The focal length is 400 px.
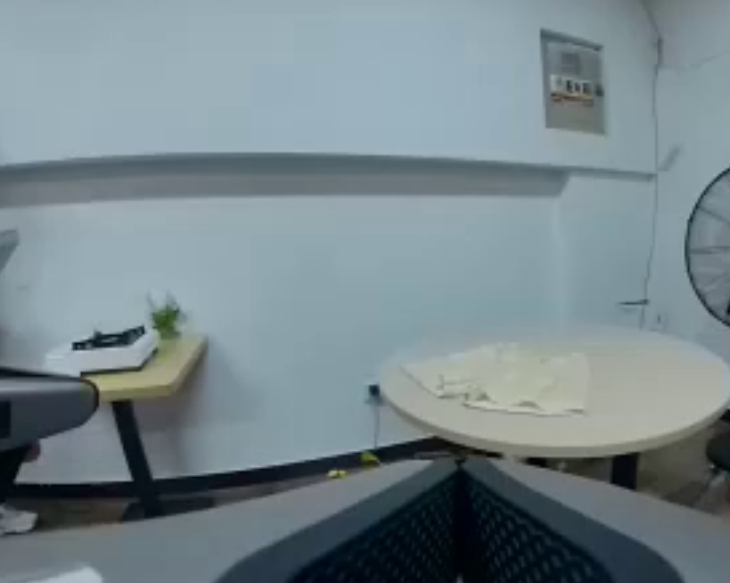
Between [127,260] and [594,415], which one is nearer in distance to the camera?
[594,415]

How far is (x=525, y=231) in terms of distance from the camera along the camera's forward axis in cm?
188.5

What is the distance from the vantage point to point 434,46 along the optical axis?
1563 millimetres

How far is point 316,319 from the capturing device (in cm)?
174.6

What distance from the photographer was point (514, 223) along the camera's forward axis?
6.136 ft

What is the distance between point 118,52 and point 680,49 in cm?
275.8

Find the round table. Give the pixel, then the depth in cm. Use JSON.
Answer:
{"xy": [672, 383], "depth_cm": 72.9}

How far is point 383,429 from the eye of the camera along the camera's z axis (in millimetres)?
1853

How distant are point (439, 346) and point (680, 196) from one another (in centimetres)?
170.9

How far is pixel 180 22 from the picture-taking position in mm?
1389

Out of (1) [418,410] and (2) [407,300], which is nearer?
(1) [418,410]

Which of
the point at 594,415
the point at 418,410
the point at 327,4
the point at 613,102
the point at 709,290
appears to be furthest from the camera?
the point at 613,102

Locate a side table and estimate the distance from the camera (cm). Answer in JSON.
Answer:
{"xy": [151, 373], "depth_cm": 124.1}

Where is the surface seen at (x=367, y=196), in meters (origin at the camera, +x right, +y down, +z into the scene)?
(0.004, -0.407, 1.724)

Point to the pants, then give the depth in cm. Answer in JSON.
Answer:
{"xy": [512, 378], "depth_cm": 92.0}

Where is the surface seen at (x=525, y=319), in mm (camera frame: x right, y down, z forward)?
(807, 152, 1937)

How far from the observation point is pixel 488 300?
74.21 inches

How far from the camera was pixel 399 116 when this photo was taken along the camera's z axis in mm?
1574

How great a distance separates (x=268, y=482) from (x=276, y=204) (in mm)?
1205

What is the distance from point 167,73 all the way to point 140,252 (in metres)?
0.69
